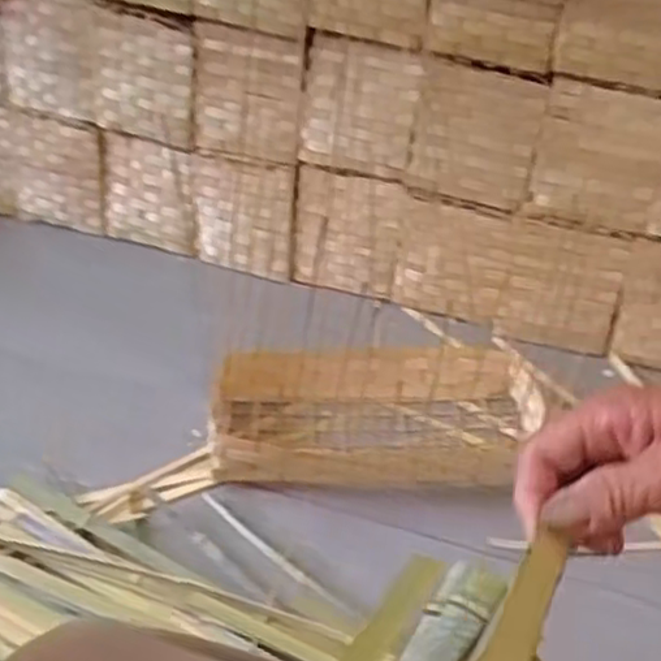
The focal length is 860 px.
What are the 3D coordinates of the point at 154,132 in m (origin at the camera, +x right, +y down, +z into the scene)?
(-0.320, -0.361, 1.562)

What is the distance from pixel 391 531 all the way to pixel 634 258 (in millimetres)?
567

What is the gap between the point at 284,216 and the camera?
1479 millimetres

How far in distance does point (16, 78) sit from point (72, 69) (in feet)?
0.459

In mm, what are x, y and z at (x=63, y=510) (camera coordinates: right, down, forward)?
(-304, 205, 995)

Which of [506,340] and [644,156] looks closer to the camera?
[644,156]

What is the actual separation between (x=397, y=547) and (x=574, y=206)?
593mm

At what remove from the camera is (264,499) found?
1.076 m

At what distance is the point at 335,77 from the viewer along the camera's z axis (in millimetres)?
1391

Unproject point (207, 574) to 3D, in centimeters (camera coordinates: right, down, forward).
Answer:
(-13.5, 26.8, 96.0)

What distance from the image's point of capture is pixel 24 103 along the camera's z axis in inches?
64.67

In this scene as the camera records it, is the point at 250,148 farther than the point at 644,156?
Yes

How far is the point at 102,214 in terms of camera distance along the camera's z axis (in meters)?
1.664

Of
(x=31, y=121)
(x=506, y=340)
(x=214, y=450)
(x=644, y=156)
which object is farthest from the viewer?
(x=31, y=121)

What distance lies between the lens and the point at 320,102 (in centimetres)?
142.1

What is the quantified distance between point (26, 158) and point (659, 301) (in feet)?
3.885

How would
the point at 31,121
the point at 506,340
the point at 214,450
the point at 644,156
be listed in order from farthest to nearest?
1. the point at 31,121
2. the point at 506,340
3. the point at 644,156
4. the point at 214,450

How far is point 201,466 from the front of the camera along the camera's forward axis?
108.9 cm

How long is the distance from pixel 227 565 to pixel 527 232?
694 millimetres

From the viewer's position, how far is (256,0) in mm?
1341

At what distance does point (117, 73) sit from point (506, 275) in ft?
2.578

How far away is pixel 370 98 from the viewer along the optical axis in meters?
1.378

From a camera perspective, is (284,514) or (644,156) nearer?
(284,514)
